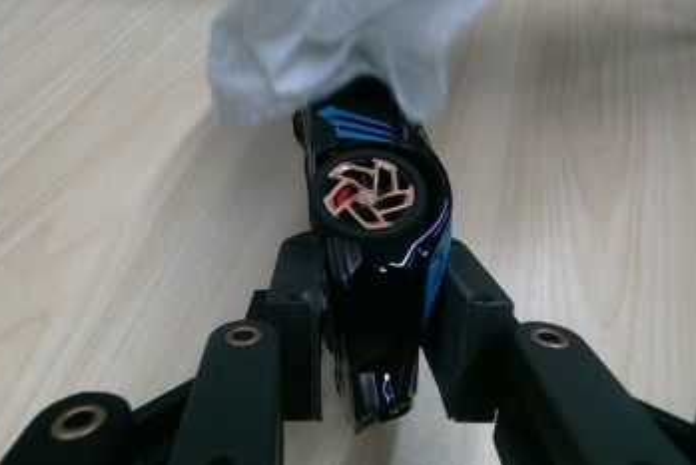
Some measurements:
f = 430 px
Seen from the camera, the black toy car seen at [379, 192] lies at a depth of 0.08 m.
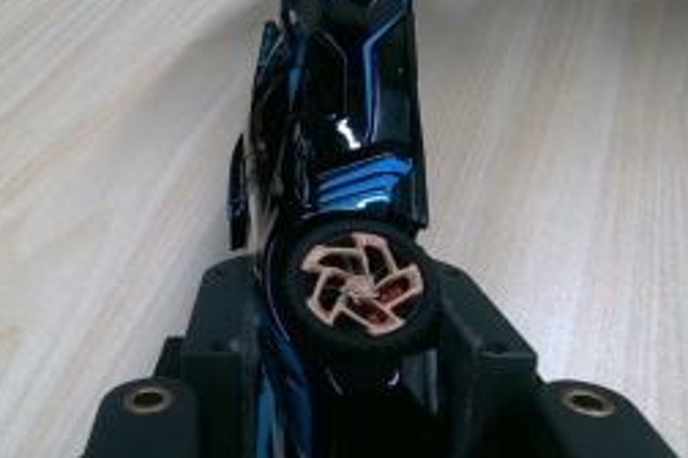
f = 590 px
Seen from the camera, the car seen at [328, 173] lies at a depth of 0.09 m.
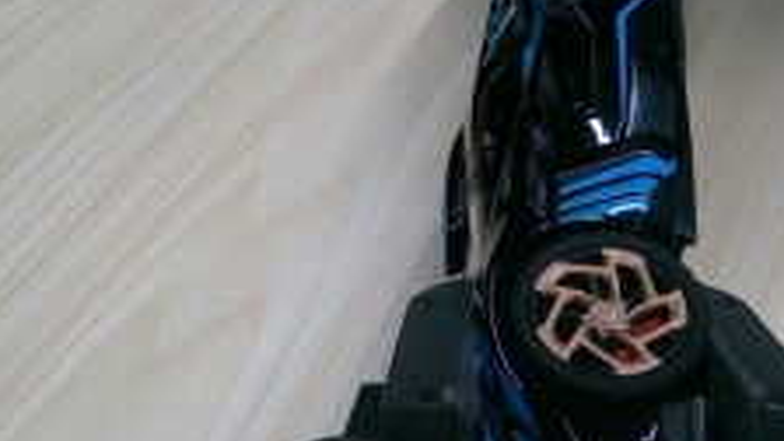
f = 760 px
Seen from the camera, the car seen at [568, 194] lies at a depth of 0.09 m.
